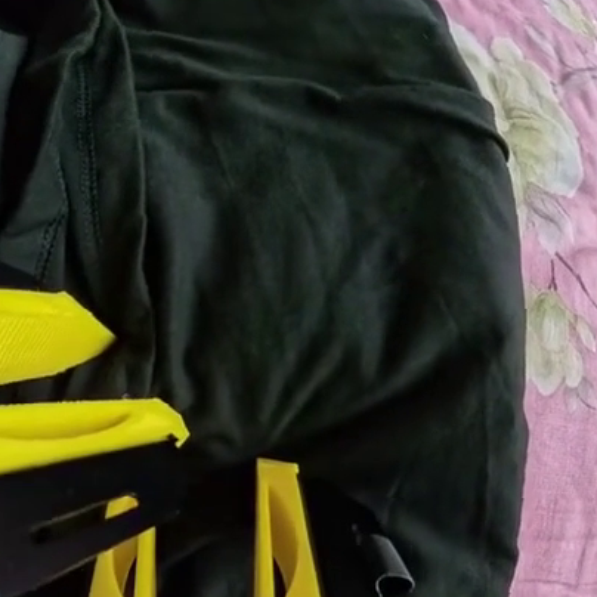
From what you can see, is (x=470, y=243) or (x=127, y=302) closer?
(x=127, y=302)

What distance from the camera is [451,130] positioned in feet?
0.740

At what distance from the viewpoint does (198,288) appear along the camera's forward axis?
0.174 metres

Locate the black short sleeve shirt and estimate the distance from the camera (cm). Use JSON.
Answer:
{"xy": [288, 213], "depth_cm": 19.8}

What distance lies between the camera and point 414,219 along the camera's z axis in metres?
0.207

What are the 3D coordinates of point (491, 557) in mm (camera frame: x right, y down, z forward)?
(104, 115, 169)

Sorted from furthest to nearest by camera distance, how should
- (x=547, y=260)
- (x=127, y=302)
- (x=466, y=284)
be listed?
1. (x=547, y=260)
2. (x=466, y=284)
3. (x=127, y=302)

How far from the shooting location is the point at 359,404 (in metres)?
0.176

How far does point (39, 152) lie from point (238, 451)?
15.5 cm

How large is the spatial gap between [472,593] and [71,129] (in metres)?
0.289

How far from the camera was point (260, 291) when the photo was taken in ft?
0.587

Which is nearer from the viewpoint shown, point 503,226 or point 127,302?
point 127,302

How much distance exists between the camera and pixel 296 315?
0.179 metres

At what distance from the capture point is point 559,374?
233 mm

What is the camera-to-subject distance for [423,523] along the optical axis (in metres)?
0.165

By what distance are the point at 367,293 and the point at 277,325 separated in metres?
0.044

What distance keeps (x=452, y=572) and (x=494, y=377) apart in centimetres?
9.3

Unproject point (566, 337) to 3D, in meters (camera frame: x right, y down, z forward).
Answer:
(0.169, 0.010, 0.241)
